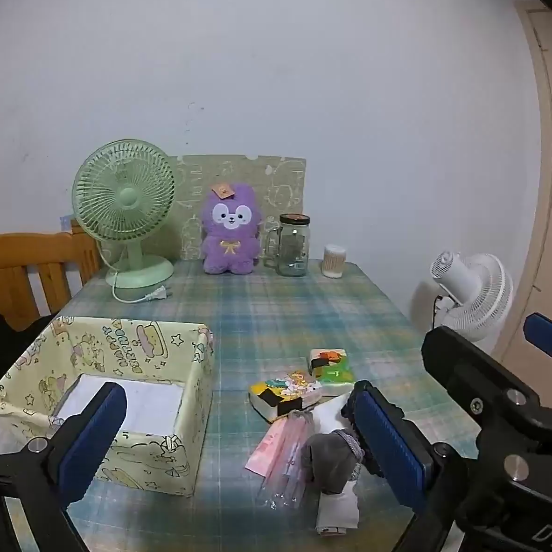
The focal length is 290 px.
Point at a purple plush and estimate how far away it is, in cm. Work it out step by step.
Pixel: (231, 219)
Opposite edges: (205, 228), (257, 228)
Span in pixels = 257 − 205 = 52 px
True span ≈ 12.4 cm
Depth = focal length × true span / span in pixels = 290 × 12.4 / 52 = 69.2 cm
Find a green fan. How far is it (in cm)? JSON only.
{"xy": [125, 185], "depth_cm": 47.9}
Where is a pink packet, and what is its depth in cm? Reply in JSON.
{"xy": [262, 457], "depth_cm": 25.3}
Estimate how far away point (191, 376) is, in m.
0.235
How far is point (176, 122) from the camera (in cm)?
59.7
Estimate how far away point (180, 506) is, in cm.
21.0
